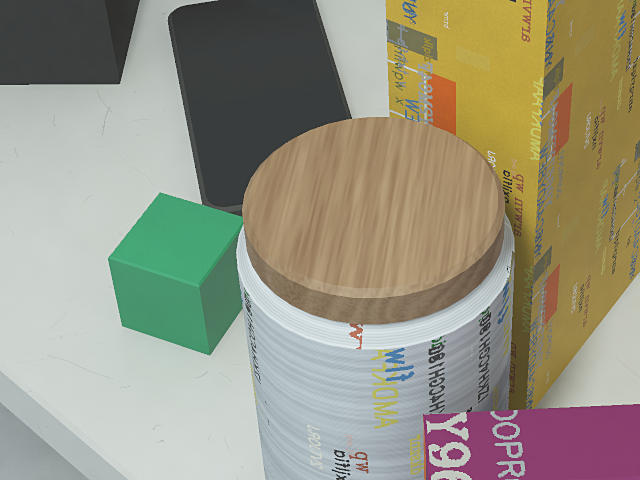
The jar @ (372, 295) and the phone @ (250, 86) are 28.5 cm apart.
Of the phone @ (250, 86) and the block @ (179, 273), the one farther from the camera is the phone.
Looking through the camera, the jar @ (372, 295) is about 45.3 cm away.
